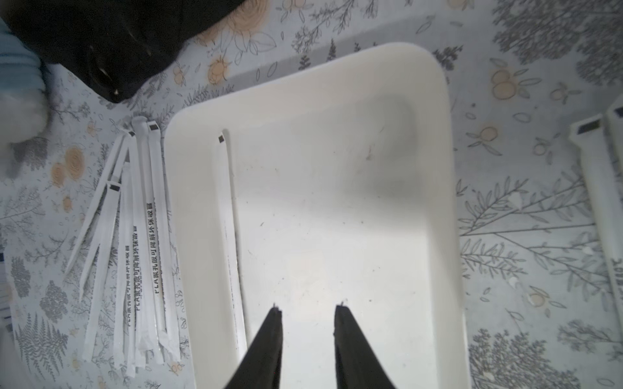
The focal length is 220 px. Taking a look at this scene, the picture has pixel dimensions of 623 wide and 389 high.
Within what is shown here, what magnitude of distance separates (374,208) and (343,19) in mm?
126

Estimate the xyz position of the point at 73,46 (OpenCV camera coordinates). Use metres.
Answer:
(-0.219, -0.129, 0.203)

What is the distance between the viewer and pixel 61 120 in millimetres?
273

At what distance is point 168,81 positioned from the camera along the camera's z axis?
0.697 feet

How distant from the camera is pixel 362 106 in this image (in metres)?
0.15

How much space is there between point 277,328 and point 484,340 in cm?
14.5

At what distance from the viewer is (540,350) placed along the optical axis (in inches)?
5.18

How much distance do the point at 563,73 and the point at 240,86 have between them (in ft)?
0.69

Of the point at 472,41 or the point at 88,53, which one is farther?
the point at 88,53

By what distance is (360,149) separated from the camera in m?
0.15

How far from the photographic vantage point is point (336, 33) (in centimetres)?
15.6

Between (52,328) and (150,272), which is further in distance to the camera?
(52,328)

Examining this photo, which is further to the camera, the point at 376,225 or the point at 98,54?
the point at 98,54

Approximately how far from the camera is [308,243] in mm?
170

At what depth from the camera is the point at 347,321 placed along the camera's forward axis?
0.271 ft

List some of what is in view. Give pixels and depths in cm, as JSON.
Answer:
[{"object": "storage box", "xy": [336, 185], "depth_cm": 16.0}, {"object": "single straw", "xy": [229, 219], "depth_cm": 19.0}]

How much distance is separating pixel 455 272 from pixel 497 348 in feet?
0.17

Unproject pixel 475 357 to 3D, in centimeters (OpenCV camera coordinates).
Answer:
(11.0, 10.0, 14.3)
